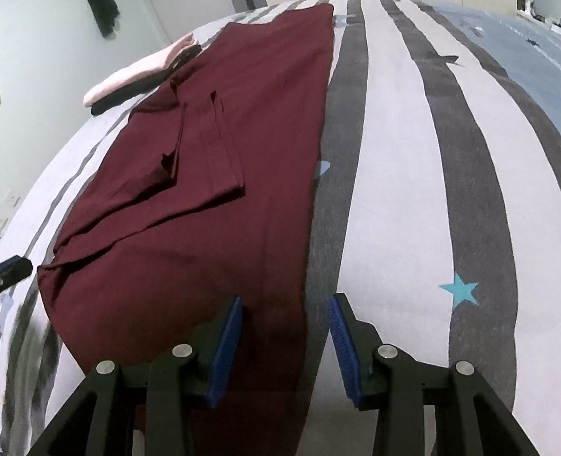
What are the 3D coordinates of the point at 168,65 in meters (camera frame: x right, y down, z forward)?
(-0.232, -0.335, 0.437)

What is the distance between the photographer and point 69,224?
20.6 cm

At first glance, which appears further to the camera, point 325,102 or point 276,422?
point 325,102

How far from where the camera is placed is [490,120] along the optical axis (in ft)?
0.53

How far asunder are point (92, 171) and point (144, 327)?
0.28 metres

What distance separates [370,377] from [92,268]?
0.20m

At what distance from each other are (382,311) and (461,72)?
0.29 metres

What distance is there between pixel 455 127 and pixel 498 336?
0.16m

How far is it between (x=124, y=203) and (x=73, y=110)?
1.95 m

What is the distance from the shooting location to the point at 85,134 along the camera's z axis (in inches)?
17.71

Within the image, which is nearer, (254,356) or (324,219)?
(254,356)

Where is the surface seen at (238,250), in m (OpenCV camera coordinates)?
(-0.024, 0.012, 0.148)

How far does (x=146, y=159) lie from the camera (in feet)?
0.77

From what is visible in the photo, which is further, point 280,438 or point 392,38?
point 392,38

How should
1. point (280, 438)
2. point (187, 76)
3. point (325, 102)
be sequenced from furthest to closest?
point (187, 76), point (325, 102), point (280, 438)

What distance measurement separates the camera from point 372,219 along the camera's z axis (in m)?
0.14

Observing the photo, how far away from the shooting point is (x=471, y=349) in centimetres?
8.7

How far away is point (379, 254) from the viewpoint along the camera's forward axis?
0.13 metres

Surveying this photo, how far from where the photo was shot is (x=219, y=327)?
0.09 m

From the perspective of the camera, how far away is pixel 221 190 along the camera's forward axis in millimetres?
177

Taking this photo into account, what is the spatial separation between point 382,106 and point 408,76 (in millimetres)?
79

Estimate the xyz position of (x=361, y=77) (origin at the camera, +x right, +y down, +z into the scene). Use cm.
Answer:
(8.6, -16.3, 24.3)

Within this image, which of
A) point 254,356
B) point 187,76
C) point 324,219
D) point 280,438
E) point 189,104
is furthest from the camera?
point 187,76
